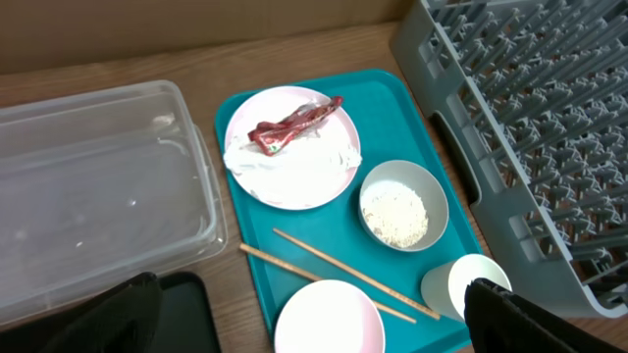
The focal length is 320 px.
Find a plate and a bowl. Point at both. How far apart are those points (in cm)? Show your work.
Plate: pixel (330, 320), depth ≈ 37.4 cm
Bowl: pixel (402, 172), depth ≈ 44.1 cm
Gap in the image plane ≈ 20.4 cm
Depth gap = 44.1 - 37.4 = 6.7 cm
Total distance = √(gap in the image plane² + depth gap²) = √(20.4² + 6.7²) = 21.5 cm
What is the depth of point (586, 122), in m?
0.53
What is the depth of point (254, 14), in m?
0.47
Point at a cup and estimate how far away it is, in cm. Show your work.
Pixel: (445, 280)
Edge pixels: (430, 306), (495, 263)
Span in pixels = √((495 - 430)² + (306 - 263)²) = 78 px
Physical span ≈ 9.3 cm
Distance from the camera = focal length · physical span / span in pixels = 320 · 9.3 / 78 = 38.2 cm
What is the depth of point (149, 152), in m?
0.42
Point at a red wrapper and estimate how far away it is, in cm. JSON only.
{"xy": [271, 135], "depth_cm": 41.0}
